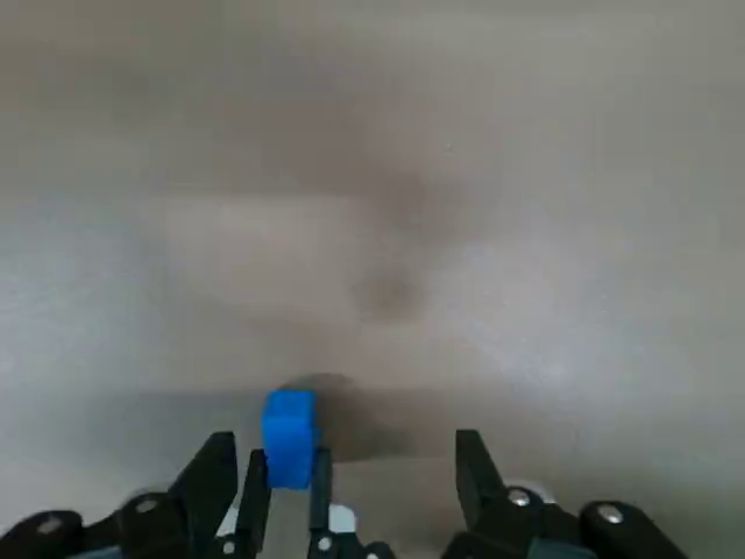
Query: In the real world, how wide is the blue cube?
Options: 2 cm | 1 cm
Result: 2 cm
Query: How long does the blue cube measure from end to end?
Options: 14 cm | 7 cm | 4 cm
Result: 4 cm
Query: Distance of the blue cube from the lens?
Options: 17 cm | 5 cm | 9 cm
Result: 17 cm
